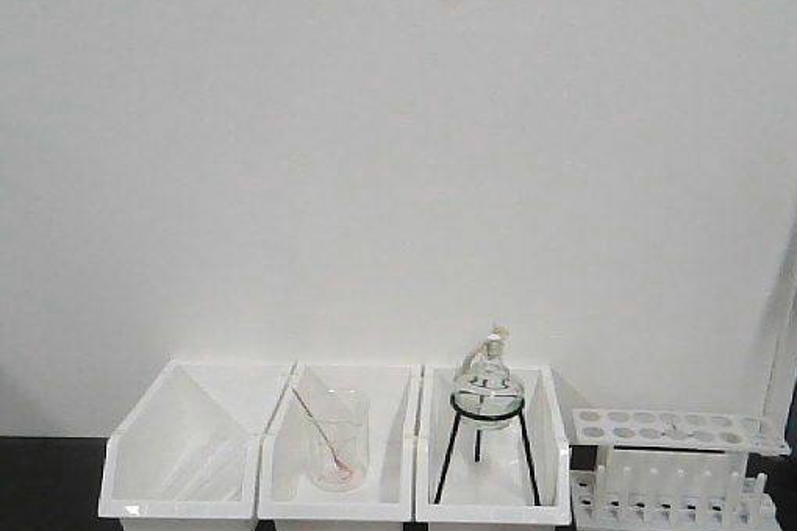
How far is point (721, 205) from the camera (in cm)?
86.6
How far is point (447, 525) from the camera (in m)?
0.79
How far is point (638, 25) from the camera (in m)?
0.79
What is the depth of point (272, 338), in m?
0.94
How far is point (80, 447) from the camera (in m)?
0.99
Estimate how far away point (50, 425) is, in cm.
101.0
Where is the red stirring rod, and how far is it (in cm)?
(344, 466), 92.3 cm
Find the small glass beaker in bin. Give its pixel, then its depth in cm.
(341, 419), 96.3 cm
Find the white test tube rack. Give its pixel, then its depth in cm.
(666, 472), 86.1 cm
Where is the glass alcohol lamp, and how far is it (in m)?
(488, 384), 0.861 m
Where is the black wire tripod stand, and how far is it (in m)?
(519, 414), 0.957 m
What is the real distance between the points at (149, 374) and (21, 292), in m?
0.18
